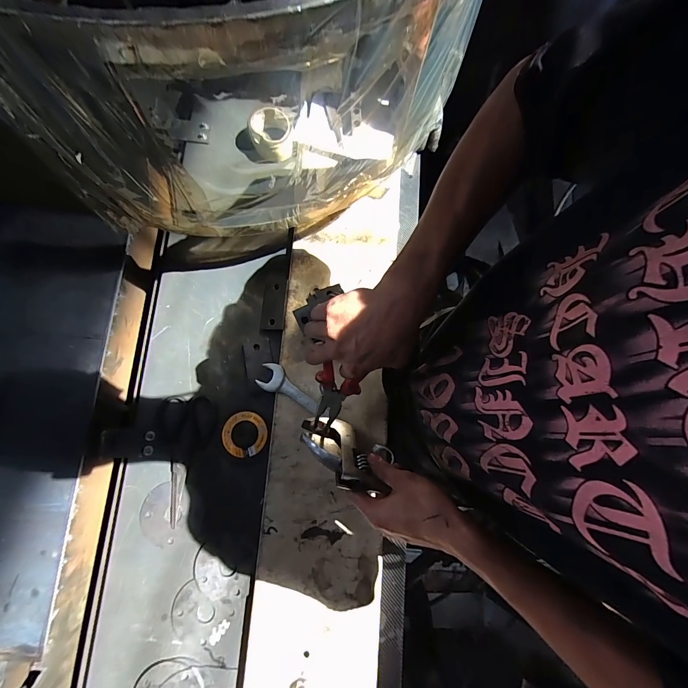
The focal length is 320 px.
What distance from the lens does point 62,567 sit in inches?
21.35

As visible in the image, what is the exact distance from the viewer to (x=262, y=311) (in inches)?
24.95

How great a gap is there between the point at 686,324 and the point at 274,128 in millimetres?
758

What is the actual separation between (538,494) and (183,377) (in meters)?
0.577

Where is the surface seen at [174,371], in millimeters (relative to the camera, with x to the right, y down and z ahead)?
(-318, 52, 608)

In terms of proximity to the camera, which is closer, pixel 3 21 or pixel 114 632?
pixel 3 21

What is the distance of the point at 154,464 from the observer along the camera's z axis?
58.2 centimetres

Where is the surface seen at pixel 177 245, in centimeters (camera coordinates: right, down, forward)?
(-33.2, -19.8, 64.8)

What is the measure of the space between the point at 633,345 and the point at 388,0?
0.345 metres

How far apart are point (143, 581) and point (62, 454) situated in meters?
0.255

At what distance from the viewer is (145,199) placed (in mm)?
431

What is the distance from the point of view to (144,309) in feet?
2.317

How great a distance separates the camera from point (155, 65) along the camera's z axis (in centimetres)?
27.3

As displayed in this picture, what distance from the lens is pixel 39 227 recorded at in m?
0.597

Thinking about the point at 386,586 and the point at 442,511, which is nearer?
the point at 442,511

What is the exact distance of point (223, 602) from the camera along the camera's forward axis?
0.542 metres

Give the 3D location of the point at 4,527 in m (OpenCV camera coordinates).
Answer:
(-0.554, 0.300, 0.530)

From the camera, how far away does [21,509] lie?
21.14 inches

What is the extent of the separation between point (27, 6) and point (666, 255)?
46.4 cm

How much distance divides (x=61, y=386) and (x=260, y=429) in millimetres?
343

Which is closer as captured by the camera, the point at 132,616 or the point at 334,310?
the point at 334,310
